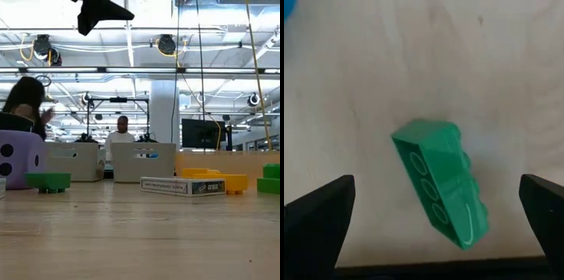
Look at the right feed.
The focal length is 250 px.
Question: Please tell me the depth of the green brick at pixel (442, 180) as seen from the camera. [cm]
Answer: 11.8 centimetres.

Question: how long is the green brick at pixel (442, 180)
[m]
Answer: 0.070 metres.

